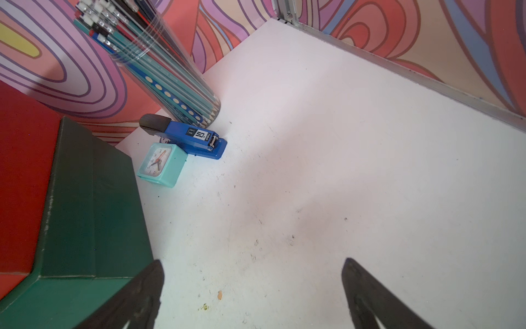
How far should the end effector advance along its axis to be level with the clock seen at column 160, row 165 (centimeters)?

19 cm

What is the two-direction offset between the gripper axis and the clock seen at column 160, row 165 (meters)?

0.15 m left, 0.04 m down

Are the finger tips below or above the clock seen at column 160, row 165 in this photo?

below

